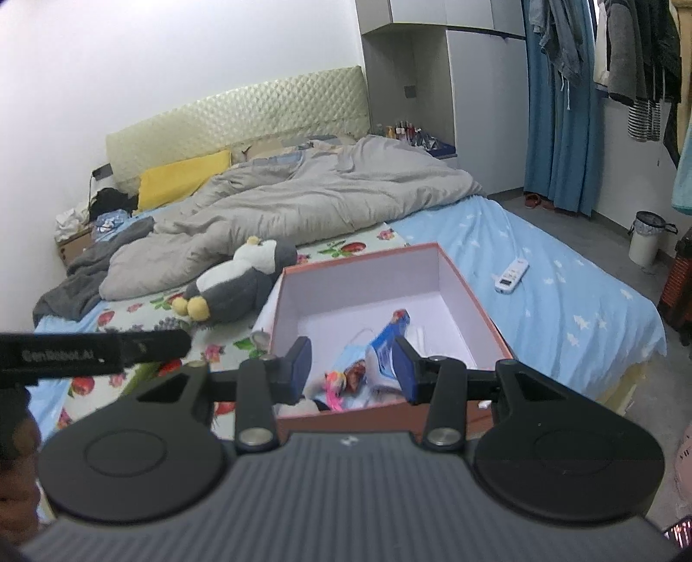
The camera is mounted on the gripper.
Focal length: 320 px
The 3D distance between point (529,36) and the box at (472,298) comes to 232.7 centimetres.
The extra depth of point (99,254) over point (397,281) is 39.1 centimetres.
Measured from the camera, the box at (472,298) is 46.1 centimetres away.
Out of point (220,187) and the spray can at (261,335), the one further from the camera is point (220,187).
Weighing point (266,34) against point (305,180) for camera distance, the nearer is point (305,180).
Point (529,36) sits 158.6 centimetres from the camera.
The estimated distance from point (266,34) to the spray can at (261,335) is 203.9 centimetres.
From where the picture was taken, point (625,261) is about 146.3 centimetres away.
